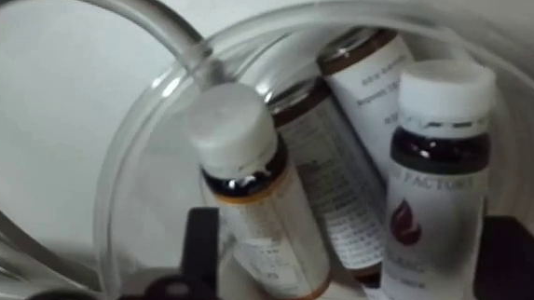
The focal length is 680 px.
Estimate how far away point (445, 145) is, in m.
0.166
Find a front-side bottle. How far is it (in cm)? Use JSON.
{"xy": [445, 87], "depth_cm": 16.1}
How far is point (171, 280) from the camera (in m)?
0.123
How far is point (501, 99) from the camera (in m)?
0.206
